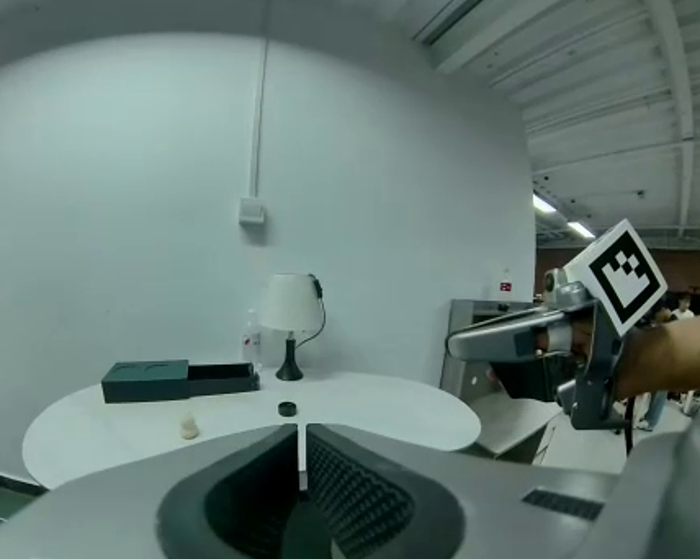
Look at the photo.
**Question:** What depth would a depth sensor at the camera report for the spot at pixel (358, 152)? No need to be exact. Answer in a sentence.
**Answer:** Relative to the camera, the spot at pixel (358, 152) sits at a depth of 987 mm.

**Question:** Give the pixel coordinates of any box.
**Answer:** (146, 380)

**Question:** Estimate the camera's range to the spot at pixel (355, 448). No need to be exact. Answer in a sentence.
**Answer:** The depth at the spot at pixel (355, 448) is 79 mm.

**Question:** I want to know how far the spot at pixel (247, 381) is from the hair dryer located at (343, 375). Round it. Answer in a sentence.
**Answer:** I don't see the hair dryer anywhere in the frame.

